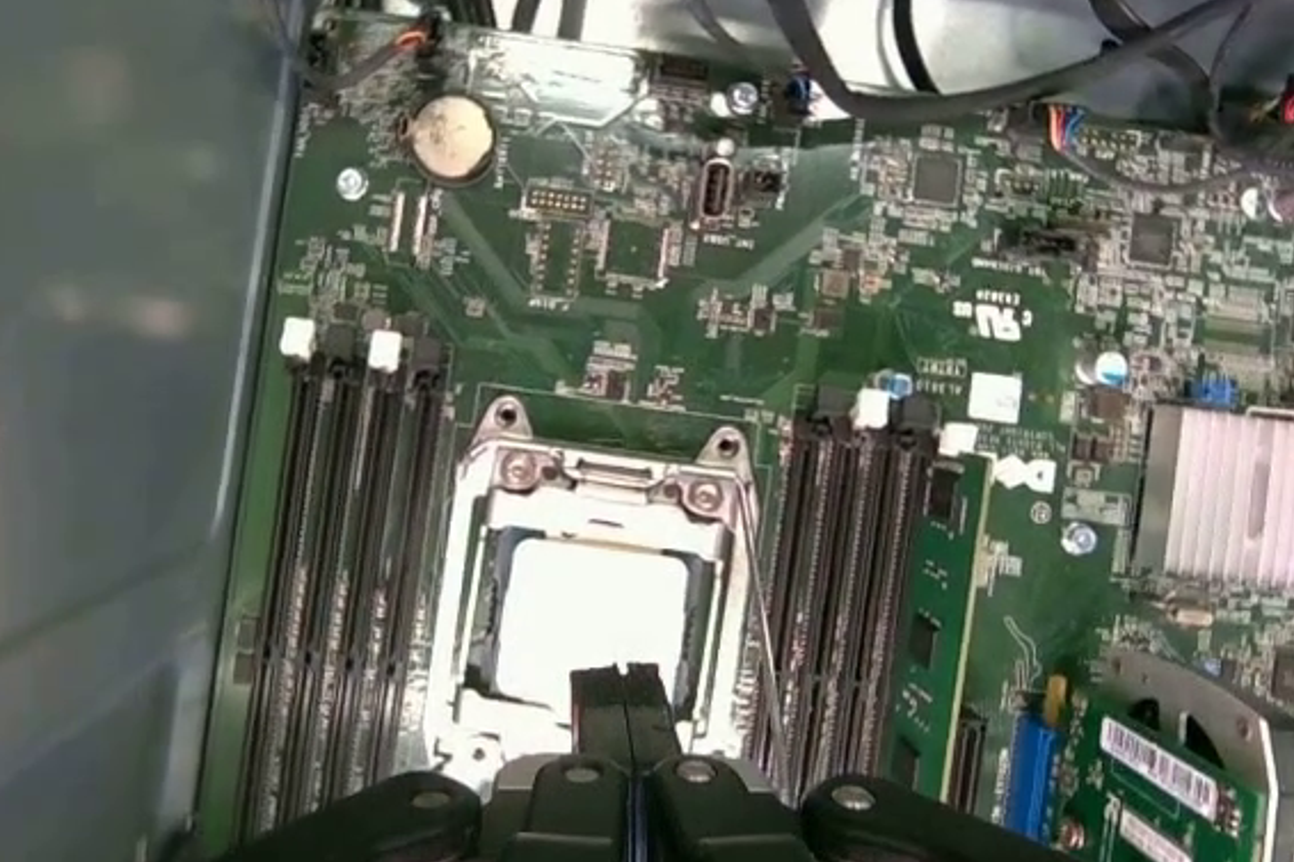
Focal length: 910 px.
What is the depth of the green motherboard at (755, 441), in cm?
23.1
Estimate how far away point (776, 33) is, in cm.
24.3
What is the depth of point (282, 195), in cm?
22.8
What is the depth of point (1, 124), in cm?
11.6
